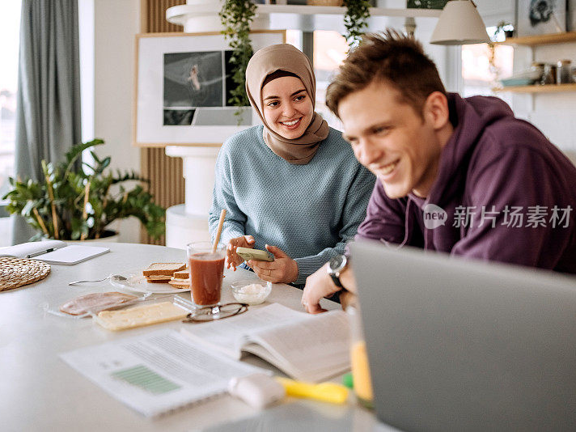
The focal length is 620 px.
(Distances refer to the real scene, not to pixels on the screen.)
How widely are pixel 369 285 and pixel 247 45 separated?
2.71 metres

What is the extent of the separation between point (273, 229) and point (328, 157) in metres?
0.30

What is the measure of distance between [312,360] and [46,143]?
3.71 meters

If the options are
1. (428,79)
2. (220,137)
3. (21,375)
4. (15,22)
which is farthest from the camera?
(15,22)

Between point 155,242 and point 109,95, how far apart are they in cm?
119

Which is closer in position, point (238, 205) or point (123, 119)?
point (238, 205)

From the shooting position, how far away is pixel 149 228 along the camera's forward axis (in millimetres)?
4065

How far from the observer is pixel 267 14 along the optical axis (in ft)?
11.0

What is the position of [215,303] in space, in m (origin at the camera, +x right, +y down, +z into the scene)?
(-0.17, 0.20, 1.43)

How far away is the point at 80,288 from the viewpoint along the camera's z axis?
1591 mm

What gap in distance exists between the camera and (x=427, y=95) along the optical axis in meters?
1.23

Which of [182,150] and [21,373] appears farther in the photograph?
[182,150]

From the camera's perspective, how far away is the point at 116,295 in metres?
1.48

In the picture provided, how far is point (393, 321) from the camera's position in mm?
823

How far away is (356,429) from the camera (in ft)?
2.84

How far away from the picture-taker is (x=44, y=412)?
89 cm

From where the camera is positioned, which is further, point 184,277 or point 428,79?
point 184,277

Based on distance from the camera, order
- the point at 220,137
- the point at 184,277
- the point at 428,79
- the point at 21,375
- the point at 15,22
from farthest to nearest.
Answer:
the point at 15,22
the point at 220,137
the point at 184,277
the point at 428,79
the point at 21,375

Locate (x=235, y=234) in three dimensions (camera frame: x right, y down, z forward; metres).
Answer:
(-0.18, 0.06, 2.06)

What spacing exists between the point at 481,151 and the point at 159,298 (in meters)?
0.83

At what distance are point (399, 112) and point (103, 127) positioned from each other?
380cm

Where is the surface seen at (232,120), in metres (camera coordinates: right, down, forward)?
(-0.32, -0.55, 3.52)

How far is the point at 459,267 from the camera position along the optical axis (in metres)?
0.74
